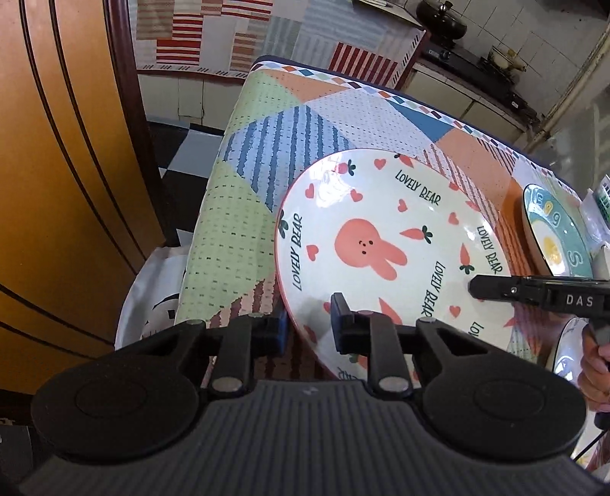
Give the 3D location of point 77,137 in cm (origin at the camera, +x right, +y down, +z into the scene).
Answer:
(-23.0, -9.9, 20.0)

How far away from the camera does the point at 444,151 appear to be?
0.32 meters

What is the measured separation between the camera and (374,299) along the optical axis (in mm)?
181

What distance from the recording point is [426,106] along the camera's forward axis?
375 mm

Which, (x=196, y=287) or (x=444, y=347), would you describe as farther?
(x=196, y=287)

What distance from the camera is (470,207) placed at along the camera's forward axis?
0.22 meters

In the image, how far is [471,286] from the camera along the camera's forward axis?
0.20 m

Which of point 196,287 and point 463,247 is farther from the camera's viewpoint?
point 463,247

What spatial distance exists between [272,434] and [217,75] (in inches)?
47.59

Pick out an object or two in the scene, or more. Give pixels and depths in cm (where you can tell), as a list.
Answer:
- rabbit plate [385, 243]: 20.8 cm
- wooden cabinet [57, 171]
- bench [267, 125]: 25.2 cm

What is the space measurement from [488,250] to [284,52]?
101.0cm

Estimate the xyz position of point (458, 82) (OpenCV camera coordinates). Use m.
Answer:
(0.632, -0.648, 0.955)

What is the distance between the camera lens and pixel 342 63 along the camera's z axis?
0.94 m

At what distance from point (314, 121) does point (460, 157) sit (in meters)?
0.20

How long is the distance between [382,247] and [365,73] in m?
1.01

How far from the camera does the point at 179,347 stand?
73 millimetres

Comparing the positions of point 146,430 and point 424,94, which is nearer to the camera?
point 146,430

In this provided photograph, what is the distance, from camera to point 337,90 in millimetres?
321
